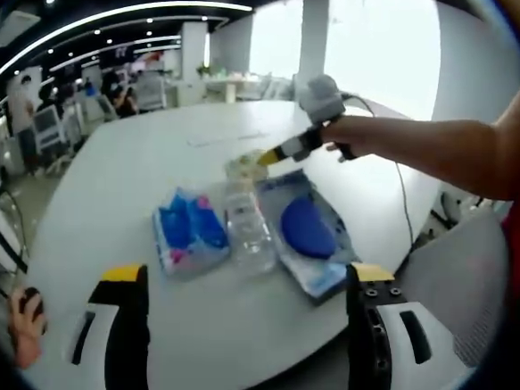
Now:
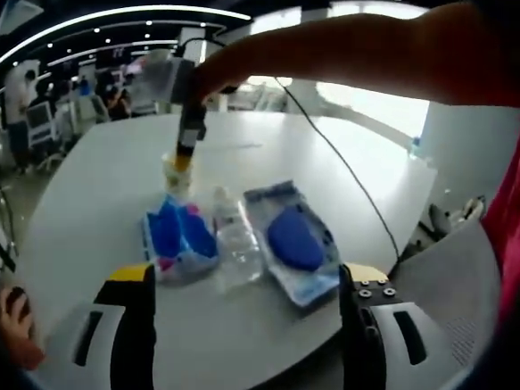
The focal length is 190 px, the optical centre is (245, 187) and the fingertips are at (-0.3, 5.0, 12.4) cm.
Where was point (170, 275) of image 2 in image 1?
[182, 267]
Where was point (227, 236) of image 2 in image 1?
[238, 226]
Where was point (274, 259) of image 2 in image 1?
[286, 248]
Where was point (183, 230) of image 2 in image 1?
[194, 223]
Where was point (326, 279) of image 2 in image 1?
[338, 269]
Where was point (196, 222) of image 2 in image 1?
[207, 214]
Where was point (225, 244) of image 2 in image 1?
[236, 235]
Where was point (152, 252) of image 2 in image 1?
[164, 245]
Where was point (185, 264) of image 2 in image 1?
[196, 256]
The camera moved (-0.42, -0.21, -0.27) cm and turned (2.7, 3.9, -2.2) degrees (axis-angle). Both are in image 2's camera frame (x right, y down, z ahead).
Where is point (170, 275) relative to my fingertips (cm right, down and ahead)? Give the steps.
Match in image 1: (182, 267)
Lens distortion: too large to triangulate
Estimated depth ≈ 21.8 cm
Right of the camera ≈ -10.0 cm
Down from the camera ≈ 11.6 cm
Offset = (right, down, depth) - fingertips = (-10.0, 11.6, 21.8) - (-0.3, 5.0, 12.4) = (-9.7, 6.6, 9.4) cm
Would the fingertips close on that exact spot? no
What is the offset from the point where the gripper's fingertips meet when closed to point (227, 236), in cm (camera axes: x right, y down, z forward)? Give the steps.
Match in image 1: (238, 226)
Lens distortion: small
Corrected for the turn = (238, 226) rotated by (-2.7, -3.9, 2.2) degrees = (223, 235)
Parallax in x = 223 - 227 = -4 px, too small to triangulate
Estimated depth ≈ 24.7 cm
Right of the camera = (x - centre x) · depth / focal length = (227 - 245) · 24.7 / 190 = -2.3 cm
Down from the camera = (y - centre y) · depth / focal length = (236 - 187) · 24.7 / 190 = 6.4 cm
Offset = (right, down, depth) - fingertips = (-2.3, 6.4, 24.7) - (-0.3, 5.0, 12.4) = (-2.0, 1.4, 12.3) cm
Would the fingertips close on that exact spot? no
